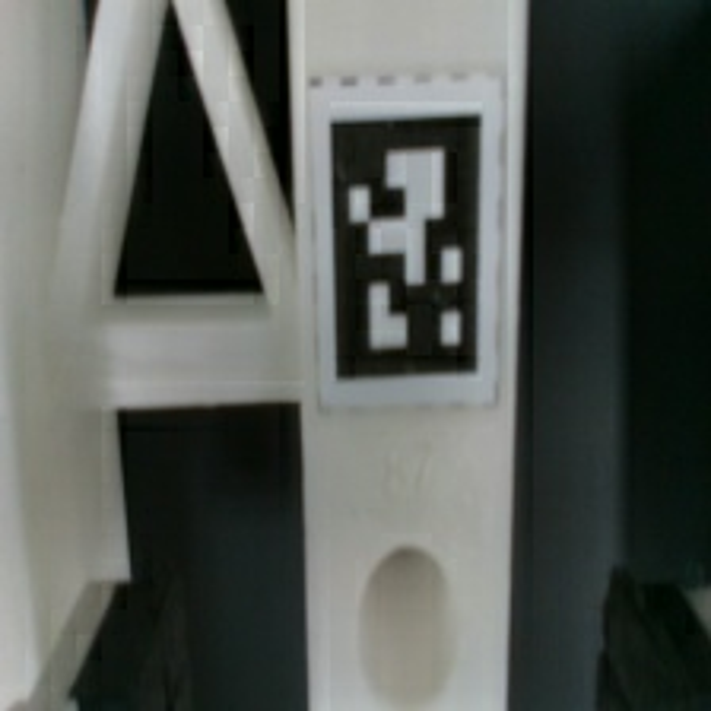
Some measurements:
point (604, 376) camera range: 4.0 inches.
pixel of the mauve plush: Not found.
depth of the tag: 2.7 inches.
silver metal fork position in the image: No silver metal fork in view.
